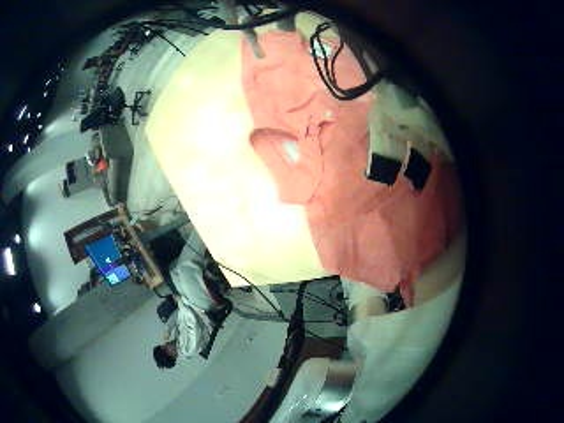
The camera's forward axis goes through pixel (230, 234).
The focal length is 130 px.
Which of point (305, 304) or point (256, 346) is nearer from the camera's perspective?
point (305, 304)

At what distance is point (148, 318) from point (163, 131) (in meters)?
2.38

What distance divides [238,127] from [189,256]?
1068mm

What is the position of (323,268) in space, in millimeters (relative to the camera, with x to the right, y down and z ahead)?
(216, 80, 262)

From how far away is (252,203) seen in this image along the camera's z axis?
30.2cm

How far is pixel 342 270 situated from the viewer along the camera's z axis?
23.0cm

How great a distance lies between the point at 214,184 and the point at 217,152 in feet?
0.27

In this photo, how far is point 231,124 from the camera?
9.43 inches

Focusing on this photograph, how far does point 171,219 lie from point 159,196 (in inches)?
18.80

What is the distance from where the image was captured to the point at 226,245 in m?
0.41

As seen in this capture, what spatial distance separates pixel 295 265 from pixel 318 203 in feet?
0.52

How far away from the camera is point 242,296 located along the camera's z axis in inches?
69.42

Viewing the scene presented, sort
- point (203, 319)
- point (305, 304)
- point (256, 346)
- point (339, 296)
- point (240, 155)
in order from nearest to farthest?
1. point (240, 155)
2. point (339, 296)
3. point (305, 304)
4. point (203, 319)
5. point (256, 346)

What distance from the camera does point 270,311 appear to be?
1.56 m

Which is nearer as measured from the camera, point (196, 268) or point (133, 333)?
point (196, 268)

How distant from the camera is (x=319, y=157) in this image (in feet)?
0.60

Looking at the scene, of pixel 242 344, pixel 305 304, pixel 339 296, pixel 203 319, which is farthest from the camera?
pixel 242 344

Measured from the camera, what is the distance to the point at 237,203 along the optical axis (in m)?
0.33

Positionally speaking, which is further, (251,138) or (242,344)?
(242,344)

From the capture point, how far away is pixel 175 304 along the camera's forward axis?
1.71m

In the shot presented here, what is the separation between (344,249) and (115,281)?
2.31 metres

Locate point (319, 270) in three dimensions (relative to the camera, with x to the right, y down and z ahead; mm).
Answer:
(211, 86, 269)

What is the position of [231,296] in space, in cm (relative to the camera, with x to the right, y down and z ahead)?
(1.9, 96.2, 190.7)
